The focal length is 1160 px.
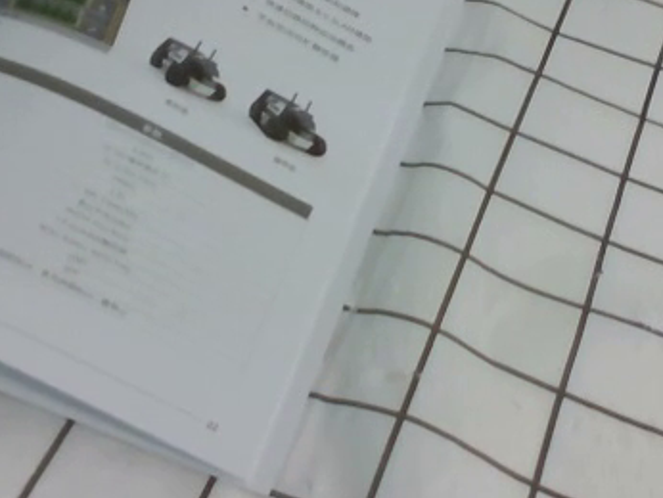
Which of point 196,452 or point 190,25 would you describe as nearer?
point 196,452

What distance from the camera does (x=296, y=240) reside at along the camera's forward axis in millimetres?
412

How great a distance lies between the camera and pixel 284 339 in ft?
1.260

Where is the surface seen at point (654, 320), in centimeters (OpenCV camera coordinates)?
(11.5, 2.6, 41.6)

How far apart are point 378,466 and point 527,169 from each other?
0.150 meters

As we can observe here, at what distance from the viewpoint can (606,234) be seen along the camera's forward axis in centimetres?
43.9

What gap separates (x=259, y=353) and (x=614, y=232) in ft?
0.489

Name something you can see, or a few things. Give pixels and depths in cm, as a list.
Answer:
- book [68,119]: 41.5 cm
- black grid [621,370]: 39.9 cm

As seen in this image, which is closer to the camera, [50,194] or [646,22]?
[50,194]

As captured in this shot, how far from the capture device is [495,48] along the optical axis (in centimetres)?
49.8

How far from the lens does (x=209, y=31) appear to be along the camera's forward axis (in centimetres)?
46.3

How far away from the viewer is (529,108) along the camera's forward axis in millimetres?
478

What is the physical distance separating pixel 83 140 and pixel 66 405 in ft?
0.340

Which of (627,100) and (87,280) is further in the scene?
(627,100)

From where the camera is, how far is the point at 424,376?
385 millimetres

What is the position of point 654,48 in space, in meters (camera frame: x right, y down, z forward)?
(0.140, -0.087, 0.513)

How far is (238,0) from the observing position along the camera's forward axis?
478 millimetres

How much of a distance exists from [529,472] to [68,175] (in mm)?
184
